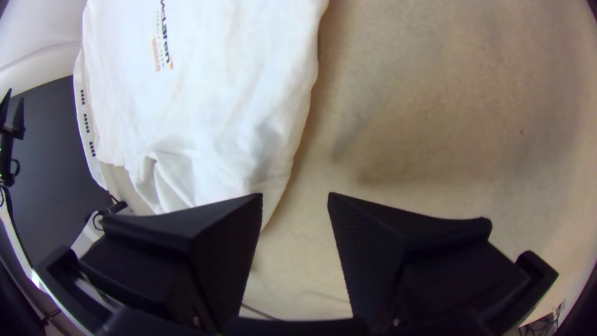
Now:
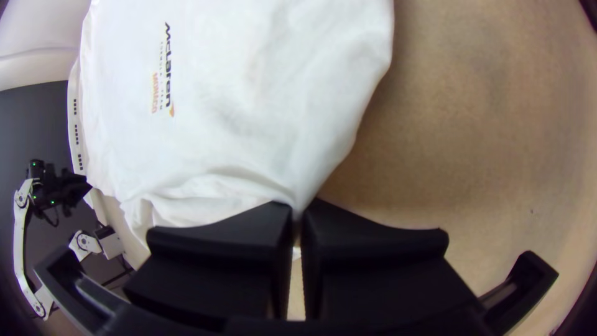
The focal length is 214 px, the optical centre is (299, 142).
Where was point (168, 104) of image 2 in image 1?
[168, 61]
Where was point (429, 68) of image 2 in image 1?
out of view
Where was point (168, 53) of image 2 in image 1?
[163, 19]
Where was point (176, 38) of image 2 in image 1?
[169, 6]
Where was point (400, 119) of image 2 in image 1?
[357, 32]
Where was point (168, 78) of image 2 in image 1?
[165, 39]
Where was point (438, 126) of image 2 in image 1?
[394, 35]
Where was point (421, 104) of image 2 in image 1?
[375, 17]
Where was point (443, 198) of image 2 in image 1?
[413, 107]
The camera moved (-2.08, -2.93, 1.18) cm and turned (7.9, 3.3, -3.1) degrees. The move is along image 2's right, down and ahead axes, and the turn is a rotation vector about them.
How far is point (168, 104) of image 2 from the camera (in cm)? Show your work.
In image 1: (168, 61)
Lens distortion: too large to triangulate
Estimated depth ≈ 14.0 cm
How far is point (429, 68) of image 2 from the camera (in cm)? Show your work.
In image 1: out of view, so can't triangulate
Estimated depth ≈ 8.0 cm
